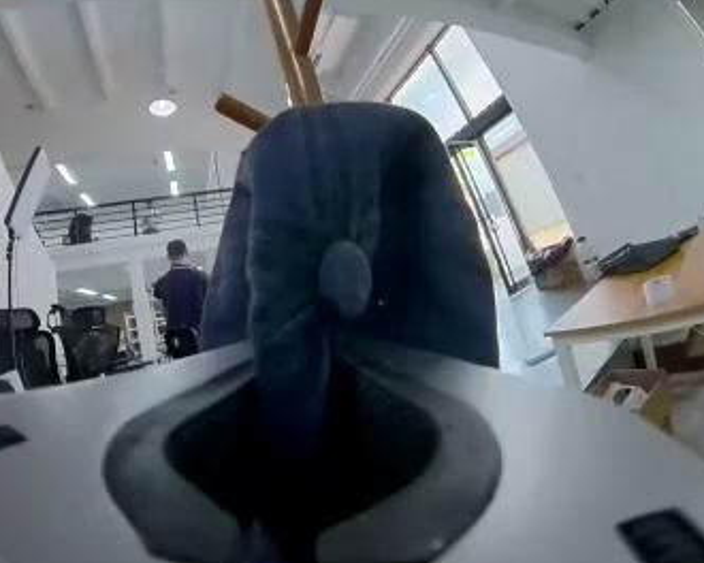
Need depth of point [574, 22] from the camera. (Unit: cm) Approx. 239.8 cm
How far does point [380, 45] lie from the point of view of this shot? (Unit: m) Approx. 4.733 m
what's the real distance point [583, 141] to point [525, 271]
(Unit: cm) Approx. 203.9 cm
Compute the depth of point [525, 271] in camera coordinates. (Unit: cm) Approx. 466.4 cm
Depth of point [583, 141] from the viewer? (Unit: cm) Approx. 318.1 cm
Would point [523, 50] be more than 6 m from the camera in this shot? Nope
